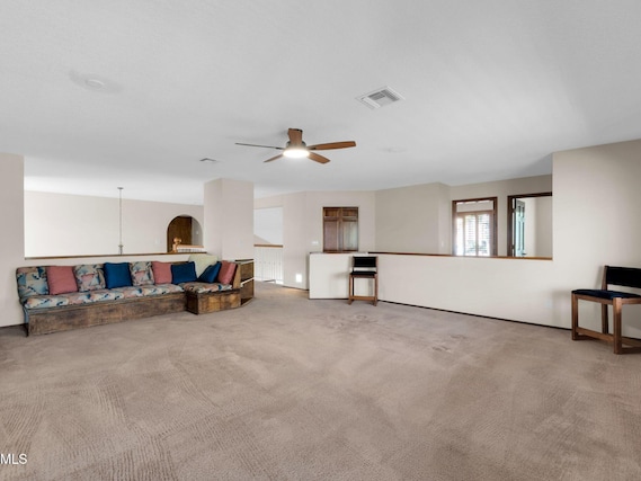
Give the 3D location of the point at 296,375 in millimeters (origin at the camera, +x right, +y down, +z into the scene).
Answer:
(-214, 1189, 2829)

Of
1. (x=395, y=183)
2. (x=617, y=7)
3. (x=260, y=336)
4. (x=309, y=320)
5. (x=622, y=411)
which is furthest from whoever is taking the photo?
(x=395, y=183)

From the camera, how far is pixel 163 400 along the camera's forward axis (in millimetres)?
2351

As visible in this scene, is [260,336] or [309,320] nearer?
[260,336]

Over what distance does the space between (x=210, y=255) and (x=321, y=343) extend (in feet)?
10.9

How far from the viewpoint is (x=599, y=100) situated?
2819 mm

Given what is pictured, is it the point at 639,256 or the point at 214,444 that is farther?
the point at 639,256

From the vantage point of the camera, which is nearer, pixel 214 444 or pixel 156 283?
pixel 214 444

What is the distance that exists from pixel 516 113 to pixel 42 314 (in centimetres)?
576

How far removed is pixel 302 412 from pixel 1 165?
5077 mm

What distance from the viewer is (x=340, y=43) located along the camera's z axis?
192cm

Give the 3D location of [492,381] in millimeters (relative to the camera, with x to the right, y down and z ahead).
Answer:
(1449, 1190, 2794)

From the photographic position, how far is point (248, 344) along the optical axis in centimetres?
364

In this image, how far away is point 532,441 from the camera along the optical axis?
1988 mm

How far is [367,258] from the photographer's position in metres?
6.14

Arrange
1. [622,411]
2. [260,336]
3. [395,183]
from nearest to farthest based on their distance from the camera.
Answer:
1. [622,411]
2. [260,336]
3. [395,183]

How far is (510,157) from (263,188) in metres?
4.68

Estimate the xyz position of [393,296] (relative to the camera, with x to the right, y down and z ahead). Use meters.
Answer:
(1.36, 1.06, 6.12)

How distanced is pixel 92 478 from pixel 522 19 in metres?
3.26

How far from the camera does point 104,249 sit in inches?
334

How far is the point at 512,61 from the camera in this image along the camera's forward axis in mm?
2185

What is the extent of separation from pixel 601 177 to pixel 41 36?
5.59 meters

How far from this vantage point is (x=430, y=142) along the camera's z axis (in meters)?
3.98
